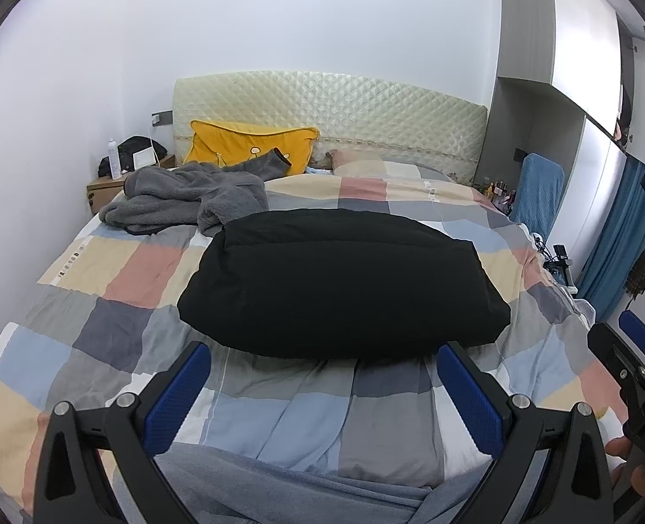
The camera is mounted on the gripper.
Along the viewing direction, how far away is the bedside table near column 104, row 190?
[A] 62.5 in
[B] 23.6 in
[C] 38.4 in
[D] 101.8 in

[C]

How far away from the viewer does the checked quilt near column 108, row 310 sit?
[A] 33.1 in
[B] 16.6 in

[B]

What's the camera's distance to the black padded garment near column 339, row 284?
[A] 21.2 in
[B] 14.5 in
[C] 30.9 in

[B]

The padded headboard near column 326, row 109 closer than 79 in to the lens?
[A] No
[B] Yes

[B]

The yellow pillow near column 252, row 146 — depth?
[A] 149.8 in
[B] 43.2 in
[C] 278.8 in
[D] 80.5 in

[B]

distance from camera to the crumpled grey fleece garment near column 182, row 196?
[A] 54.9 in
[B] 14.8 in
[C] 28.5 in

[C]

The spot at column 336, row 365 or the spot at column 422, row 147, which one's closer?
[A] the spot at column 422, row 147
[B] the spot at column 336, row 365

[B]

